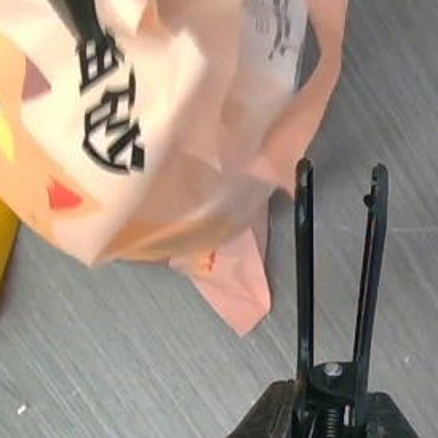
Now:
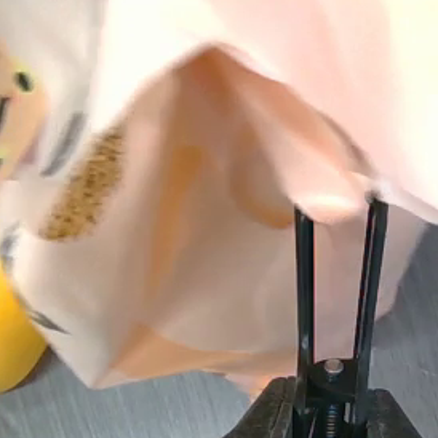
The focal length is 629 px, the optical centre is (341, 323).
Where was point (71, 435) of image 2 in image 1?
[42, 358]
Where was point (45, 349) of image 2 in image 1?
out of view
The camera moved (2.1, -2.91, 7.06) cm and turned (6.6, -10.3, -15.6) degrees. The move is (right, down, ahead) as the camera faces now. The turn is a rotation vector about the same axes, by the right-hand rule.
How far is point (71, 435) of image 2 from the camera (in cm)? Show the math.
Match in image 1: (42, 358)
Lens distortion: small
With the camera's turn undone = (42, 358) rotated by (-6.6, 10.3, 15.6) degrees = (161, 363)
Parallax in x = 161 - 71 = 90 px
Pixels from centre = 161 - 341 = -180 px
Depth = (focal length × move right - pixels from centre × move ahead) / parallax = (629 × 2.1 - (-180) × 7.06) / 90 = (1320.9 - (-1270.8)) / 90 = 2591.7 / 90 = 28.8 cm
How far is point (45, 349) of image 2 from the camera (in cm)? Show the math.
Match in image 1: out of view, so can't triangulate
Depth ≈ 28.3 cm
